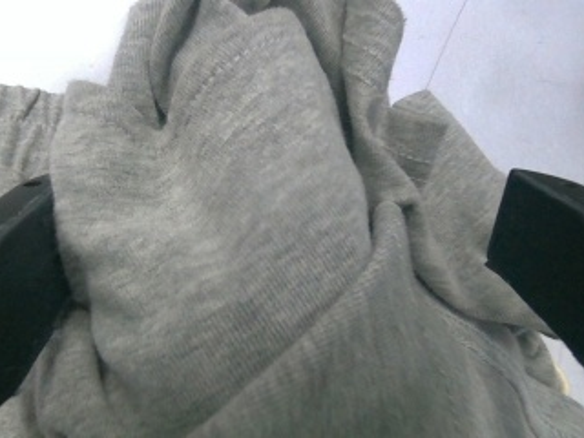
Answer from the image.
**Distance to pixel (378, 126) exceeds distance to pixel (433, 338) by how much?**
The gap is 3.2cm.

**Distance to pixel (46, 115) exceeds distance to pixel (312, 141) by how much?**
The gap is 6.5cm.

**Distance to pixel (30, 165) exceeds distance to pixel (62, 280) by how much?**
The gap is 5.5cm.

